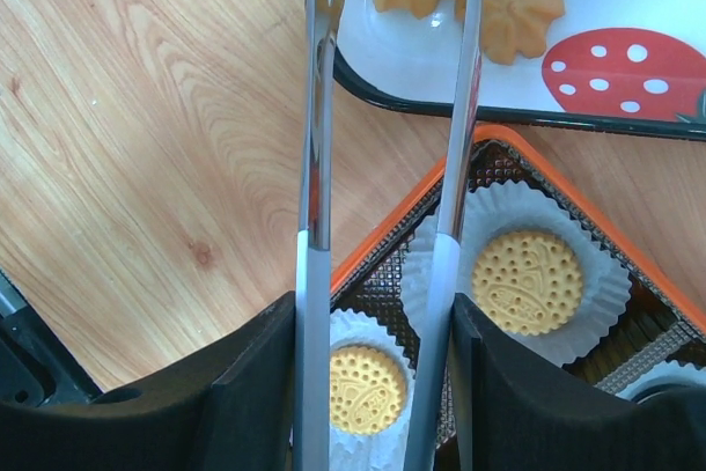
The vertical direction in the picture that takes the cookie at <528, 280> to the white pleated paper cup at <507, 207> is up.
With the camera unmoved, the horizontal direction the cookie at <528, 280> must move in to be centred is left.
